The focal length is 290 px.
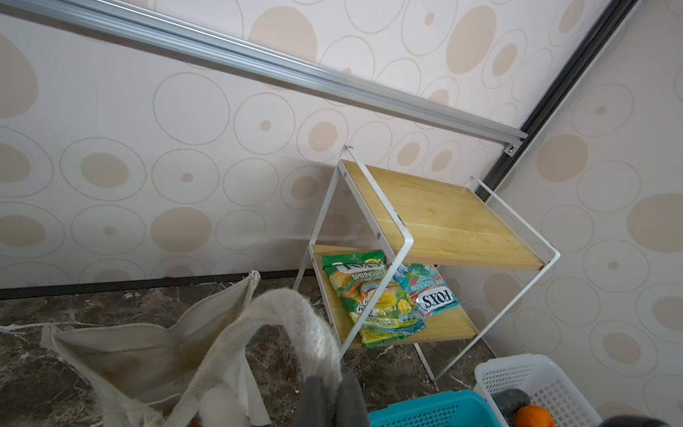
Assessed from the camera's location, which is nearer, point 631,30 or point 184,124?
point 184,124

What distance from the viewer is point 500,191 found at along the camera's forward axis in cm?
84.9

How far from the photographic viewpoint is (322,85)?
0.459 meters

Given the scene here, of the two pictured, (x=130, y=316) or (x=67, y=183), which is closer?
(x=67, y=183)

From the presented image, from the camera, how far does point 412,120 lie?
0.625 meters

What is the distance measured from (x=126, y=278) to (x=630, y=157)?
3.419ft

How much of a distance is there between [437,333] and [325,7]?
1.674 ft

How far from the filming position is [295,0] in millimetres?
407

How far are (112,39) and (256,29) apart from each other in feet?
0.572

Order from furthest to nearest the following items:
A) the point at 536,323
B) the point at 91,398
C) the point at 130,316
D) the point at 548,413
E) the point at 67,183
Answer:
the point at 536,323
the point at 548,413
the point at 130,316
the point at 67,183
the point at 91,398

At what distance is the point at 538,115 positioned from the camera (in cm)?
75.8

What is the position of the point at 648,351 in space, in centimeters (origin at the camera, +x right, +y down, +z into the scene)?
(60.7, 25.5, 59.4)

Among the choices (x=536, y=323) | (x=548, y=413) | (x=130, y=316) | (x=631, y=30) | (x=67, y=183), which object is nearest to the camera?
(x=67, y=183)

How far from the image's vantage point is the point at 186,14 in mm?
365

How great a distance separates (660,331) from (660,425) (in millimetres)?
726

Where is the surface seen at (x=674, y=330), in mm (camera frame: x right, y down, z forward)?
(626, 206, 569)

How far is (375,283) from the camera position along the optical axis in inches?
19.02

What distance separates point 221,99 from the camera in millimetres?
443

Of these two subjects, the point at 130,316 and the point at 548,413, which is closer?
the point at 130,316

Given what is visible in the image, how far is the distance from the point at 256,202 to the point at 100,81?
0.294 meters

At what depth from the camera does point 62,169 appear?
405 millimetres

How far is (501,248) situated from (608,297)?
0.411 m

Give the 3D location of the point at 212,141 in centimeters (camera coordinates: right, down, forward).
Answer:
(-21.2, -11.0, 47.7)
